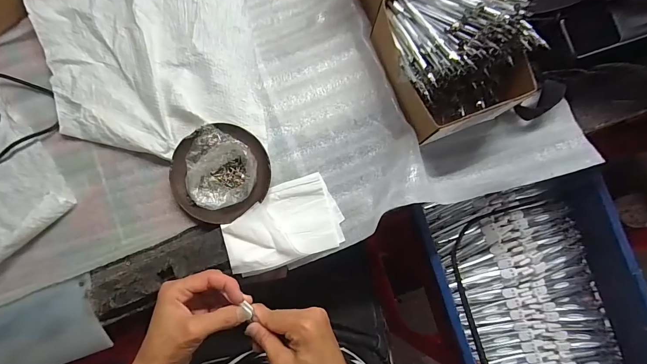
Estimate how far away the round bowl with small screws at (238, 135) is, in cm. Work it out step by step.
Edges: (220, 123), (220, 225)
Physical size: about 11.9 cm
Apparent size = 225 - 123 = 102 px
Focal length: about 330 px
Distance from the camera = focal length * physical size / apparent size = 330 * 11.9 / 102 = 38.5 cm
